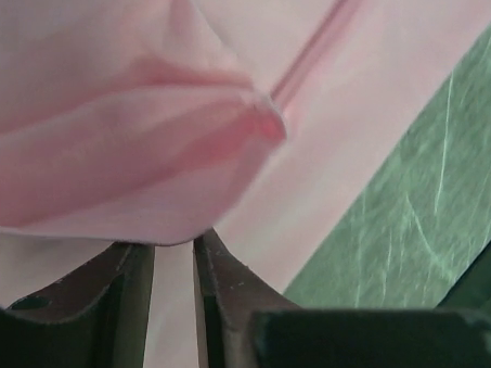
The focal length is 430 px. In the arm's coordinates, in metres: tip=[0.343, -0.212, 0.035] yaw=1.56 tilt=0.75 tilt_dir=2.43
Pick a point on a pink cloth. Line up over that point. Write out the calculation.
Pink cloth: pixel (144, 76)
Where the gripper would land: (153, 210)
Gap right in the image ≈ -0.002 m
Gap up in the image ≈ 0.049 m
Image right, in the arm's axes = (cos(yaw), sin(yaw)) = (cos(1.56), sin(1.56)) = (0.011, 1.000)
Image up, in the arm's axes = (-sin(yaw), cos(yaw)) = (-1.000, 0.011)
Move = gap right * image right + gap up * image up = -0.002 * (0.011, 1.000) + 0.049 * (-1.000, 0.011) = (-0.049, -0.001) m
New position = tip + move = (0.343, -0.212) + (-0.049, -0.001) = (0.294, -0.213) m
Length of the move = sqrt((-0.049)^2 + (-0.001)^2) = 0.049 m
Lined up to begin with (within 0.02 m)? 0.049 >= 0.02, so no
